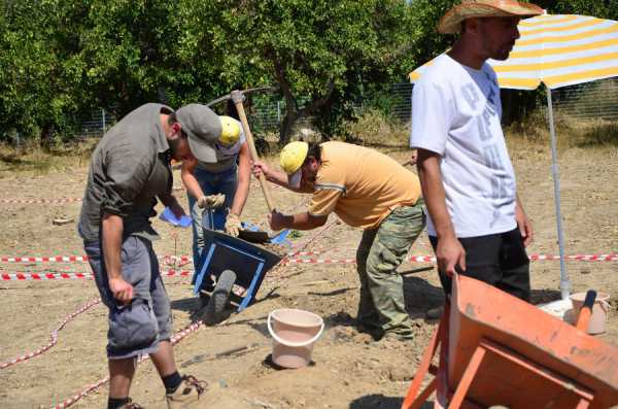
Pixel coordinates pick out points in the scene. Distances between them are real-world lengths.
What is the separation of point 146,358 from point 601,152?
12.5 metres

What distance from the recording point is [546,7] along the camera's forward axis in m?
19.6

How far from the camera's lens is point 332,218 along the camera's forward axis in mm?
11875

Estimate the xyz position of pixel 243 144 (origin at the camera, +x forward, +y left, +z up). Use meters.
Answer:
(6.53, 0.57, 0.52)

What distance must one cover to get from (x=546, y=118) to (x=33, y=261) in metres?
14.6

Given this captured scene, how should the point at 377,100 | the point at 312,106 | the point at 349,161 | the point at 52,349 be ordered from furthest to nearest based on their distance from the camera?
1. the point at 377,100
2. the point at 312,106
3. the point at 52,349
4. the point at 349,161

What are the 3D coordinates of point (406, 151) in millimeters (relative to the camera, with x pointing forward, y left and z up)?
(18125, -2341, 1263)

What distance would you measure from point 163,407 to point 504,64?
12.6 ft

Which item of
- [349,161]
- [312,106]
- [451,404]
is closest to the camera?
[451,404]

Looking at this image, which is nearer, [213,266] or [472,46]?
[472,46]

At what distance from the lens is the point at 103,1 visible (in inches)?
841

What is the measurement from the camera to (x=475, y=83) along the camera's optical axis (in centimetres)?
325

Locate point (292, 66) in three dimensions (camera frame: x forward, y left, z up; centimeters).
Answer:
(1773, 40, 325)

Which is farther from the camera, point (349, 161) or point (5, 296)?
point (5, 296)

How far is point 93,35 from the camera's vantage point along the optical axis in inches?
827

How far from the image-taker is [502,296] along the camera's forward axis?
3115mm

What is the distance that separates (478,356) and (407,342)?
2575mm

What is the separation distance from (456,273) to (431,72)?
33.7 inches

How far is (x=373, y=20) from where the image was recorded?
19.6 m

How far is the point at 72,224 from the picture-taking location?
12.7 meters

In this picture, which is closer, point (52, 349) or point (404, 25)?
point (52, 349)

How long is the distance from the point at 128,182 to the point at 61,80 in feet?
67.0

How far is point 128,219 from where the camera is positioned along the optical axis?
12.6 ft
